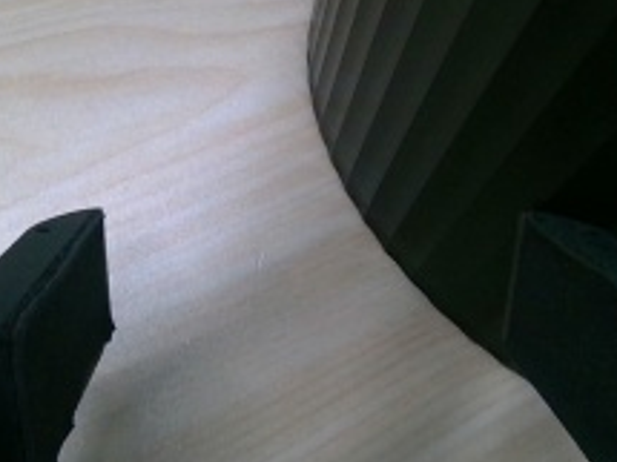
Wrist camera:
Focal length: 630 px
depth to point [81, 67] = 14.9 centimetres
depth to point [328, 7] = 13.3 centimetres
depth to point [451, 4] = 8.5 centimetres
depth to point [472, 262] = 10.6 centimetres
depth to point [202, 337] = 12.1 centimetres
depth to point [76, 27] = 15.6 centimetres
